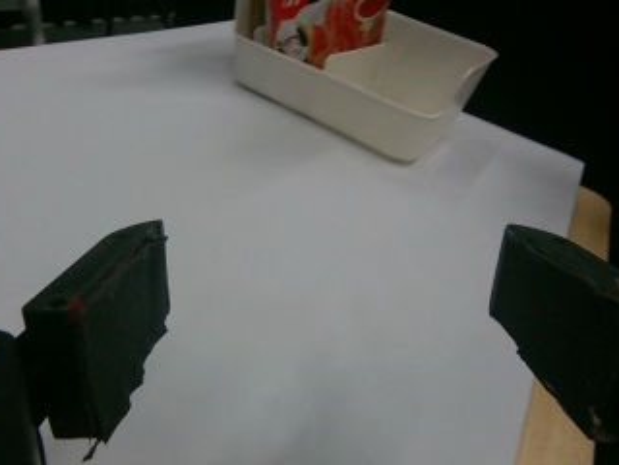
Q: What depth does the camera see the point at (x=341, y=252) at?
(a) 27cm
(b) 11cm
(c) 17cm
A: (a) 27cm
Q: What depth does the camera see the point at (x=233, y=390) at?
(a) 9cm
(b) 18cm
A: (b) 18cm
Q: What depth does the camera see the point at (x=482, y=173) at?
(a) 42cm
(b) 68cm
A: (a) 42cm
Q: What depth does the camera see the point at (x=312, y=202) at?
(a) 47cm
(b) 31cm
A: (b) 31cm
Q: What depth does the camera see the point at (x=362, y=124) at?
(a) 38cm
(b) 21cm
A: (a) 38cm
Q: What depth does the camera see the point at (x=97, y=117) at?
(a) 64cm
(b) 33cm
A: (b) 33cm
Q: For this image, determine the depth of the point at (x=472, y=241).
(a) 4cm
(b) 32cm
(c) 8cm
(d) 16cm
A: (b) 32cm
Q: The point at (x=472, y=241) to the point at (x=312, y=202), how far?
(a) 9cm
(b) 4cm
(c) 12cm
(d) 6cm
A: (c) 12cm
